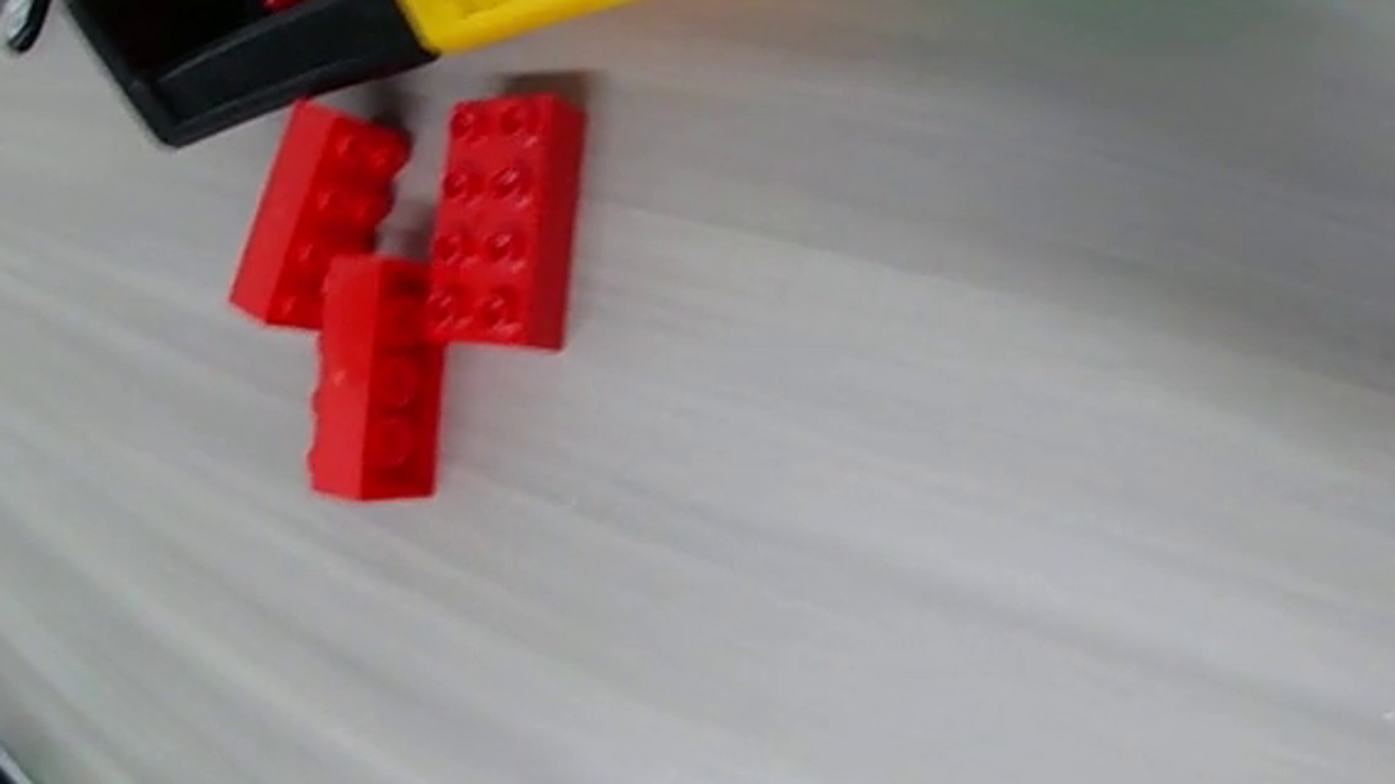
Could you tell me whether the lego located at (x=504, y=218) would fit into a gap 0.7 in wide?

nope

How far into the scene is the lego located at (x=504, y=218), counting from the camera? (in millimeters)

approximately 257 mm

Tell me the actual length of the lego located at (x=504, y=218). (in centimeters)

approximately 6.2 cm

